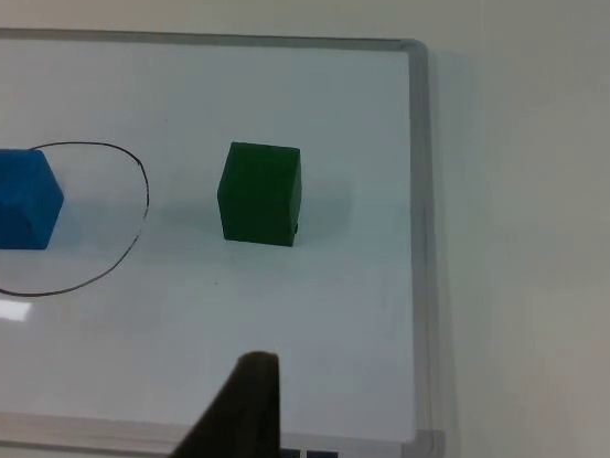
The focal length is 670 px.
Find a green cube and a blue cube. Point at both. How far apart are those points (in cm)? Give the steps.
Green cube: pixel (261, 195), depth ≈ 43.7 cm
Blue cube: pixel (7, 200), depth ≈ 43.8 cm
Offset across the image ≈ 16.4 cm
Depth offset = 43.8 - 43.7 = 0.1 cm
Straight-line distance = √(offset across the image² + depth offset²) = √(16.4² + 0.1²) = 16.4 cm
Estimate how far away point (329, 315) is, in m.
0.435
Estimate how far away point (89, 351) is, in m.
0.426
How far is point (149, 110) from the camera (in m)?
0.571
